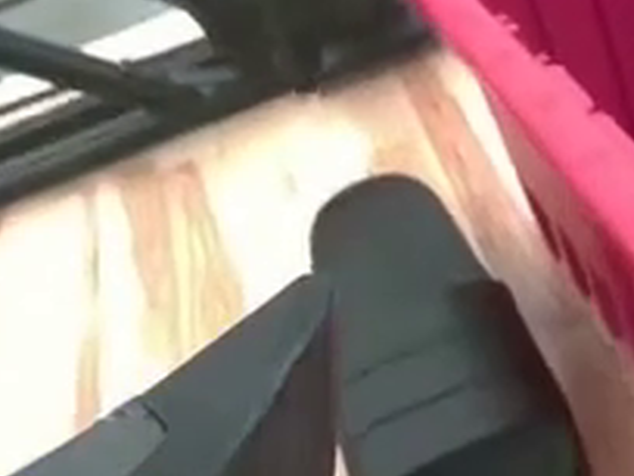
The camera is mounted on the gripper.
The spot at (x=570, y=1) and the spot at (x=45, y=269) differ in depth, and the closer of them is the spot at (x=570, y=1).
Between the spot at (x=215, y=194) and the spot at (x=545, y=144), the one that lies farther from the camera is the spot at (x=215, y=194).
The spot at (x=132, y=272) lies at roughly 64.3 centimetres from the camera.
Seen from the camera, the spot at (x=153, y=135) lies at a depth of 73.7 centimetres.
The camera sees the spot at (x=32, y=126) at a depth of 77.5 centimetres.
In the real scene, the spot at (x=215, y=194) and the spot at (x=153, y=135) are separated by 9.8 centimetres, point to point.
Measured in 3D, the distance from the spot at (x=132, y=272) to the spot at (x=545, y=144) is 38.3 centimetres.
